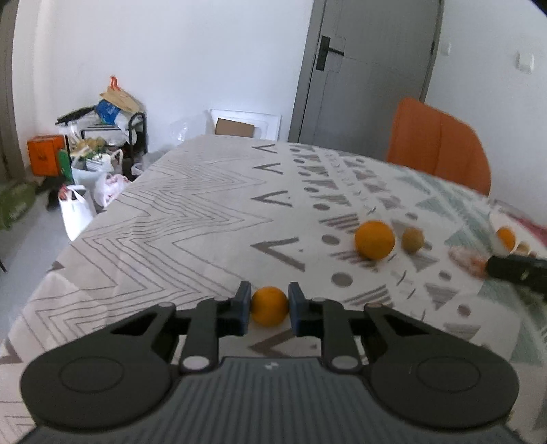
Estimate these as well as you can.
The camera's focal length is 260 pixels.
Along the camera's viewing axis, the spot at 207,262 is 0.6 feet out.
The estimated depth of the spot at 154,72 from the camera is 4.3 feet.
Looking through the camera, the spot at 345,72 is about 4.4 feet away.
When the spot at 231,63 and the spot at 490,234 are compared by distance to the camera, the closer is the spot at 490,234.
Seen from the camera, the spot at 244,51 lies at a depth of 4.2 feet.
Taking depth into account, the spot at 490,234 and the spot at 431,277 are 0.7 feet apart.
